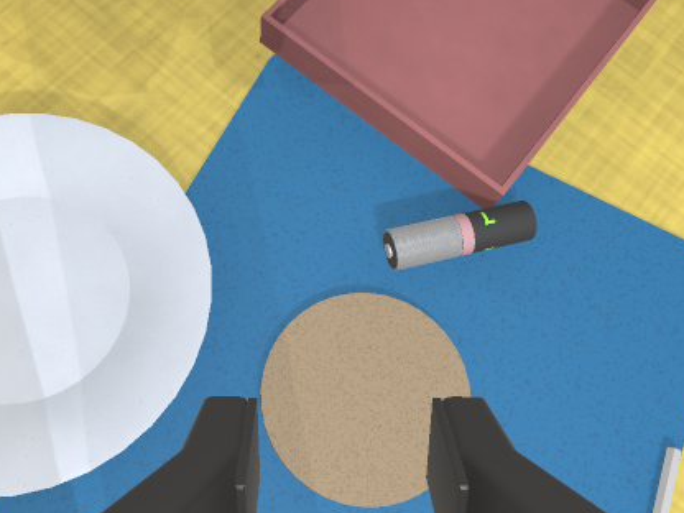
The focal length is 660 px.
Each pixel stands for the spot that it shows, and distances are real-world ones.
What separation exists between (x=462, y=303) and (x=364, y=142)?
8.9 cm

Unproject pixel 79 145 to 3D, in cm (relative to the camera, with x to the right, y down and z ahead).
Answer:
(-11.4, -4.8, 28.4)

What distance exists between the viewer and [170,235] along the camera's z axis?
276mm

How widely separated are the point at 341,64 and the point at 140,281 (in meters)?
0.143

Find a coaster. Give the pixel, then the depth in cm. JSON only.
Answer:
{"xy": [359, 397], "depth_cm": 27.3}

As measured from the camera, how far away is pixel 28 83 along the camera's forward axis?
12.09 inches

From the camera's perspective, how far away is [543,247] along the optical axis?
0.311m

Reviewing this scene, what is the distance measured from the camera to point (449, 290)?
29.8 cm

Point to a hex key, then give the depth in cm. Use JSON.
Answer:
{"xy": [663, 497], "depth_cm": 27.5}

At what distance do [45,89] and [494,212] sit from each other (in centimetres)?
21.5

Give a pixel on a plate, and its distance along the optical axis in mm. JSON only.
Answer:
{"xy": [4, 305], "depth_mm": 265}

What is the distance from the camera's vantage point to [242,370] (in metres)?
0.274

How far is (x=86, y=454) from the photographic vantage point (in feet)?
0.794

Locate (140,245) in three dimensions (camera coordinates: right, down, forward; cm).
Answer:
(-8.5, -0.4, 27.7)

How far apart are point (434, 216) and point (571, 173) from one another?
74mm

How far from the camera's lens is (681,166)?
0.339m

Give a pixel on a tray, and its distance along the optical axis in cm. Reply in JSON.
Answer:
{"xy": [459, 58], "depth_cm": 33.6}

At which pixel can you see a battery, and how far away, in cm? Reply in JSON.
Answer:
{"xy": [459, 234], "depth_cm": 28.8}

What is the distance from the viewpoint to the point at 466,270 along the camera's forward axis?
0.992 ft
